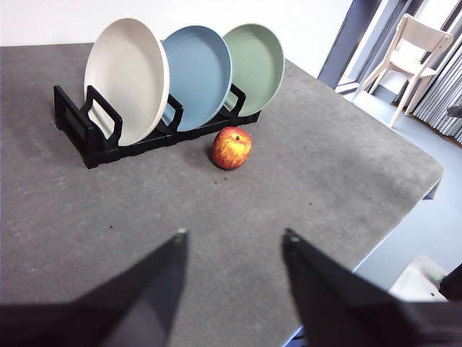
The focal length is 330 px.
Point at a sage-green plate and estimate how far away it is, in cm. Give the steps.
Pixel: (254, 66)
Opposite edges: (249, 24), (265, 105)
Size in the image = sqrt((265 - 249)^2 + (105 - 24)^2) = 83 px
True size ≈ 17.6 cm
Distance = focal length * true size / size in the image = 330 * 17.6 / 83 = 70.0 cm
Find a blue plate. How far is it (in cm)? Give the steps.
Pixel: (198, 76)
Opposite edges: (193, 26), (206, 122)
Size in the image = sqrt((206 - 193)^2 + (122 - 26)^2) = 97 px
True size ≈ 18.6 cm
Distance = focal length * true size / size in the image = 330 * 18.6 / 97 = 63.3 cm
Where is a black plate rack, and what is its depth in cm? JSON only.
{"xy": [79, 127], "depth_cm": 52.2}
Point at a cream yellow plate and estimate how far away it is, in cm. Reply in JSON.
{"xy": [126, 76], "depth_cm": 56.1}
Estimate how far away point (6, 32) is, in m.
0.677
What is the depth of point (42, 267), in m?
0.383
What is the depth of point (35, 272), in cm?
37.6
